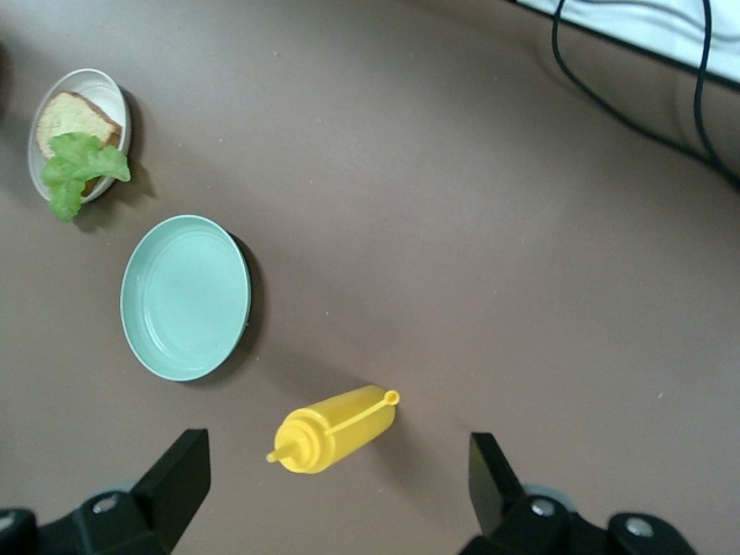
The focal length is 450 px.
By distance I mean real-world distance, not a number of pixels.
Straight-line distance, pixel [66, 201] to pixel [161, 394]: 29.8cm.
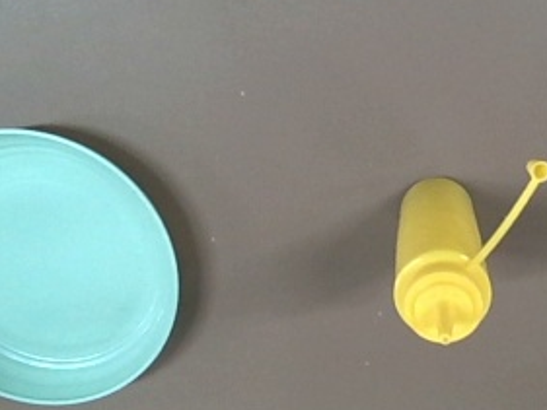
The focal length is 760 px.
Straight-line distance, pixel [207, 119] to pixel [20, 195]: 13.9cm.
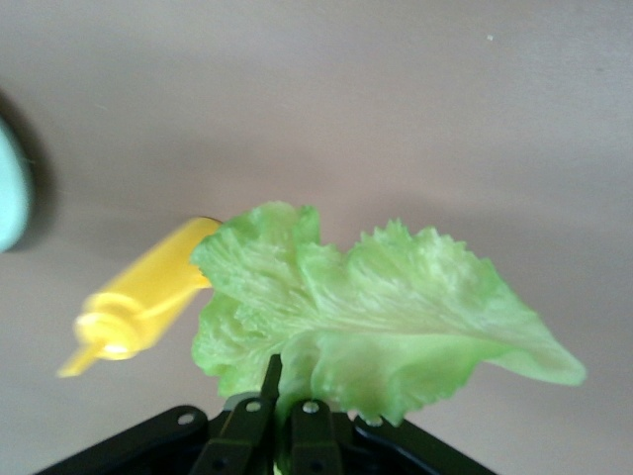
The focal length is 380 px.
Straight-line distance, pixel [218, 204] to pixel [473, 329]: 27.1cm.
